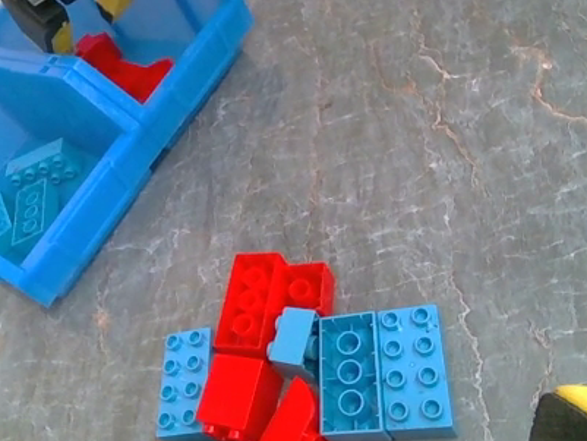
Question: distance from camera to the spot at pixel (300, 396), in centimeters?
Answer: 29.9 cm

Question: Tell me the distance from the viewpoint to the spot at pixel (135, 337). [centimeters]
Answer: 39.8 cm

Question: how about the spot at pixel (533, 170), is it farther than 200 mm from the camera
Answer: yes

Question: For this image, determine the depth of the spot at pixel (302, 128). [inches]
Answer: 17.8 in

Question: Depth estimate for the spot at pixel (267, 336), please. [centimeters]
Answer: 33.7 cm

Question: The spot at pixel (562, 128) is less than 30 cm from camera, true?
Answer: no

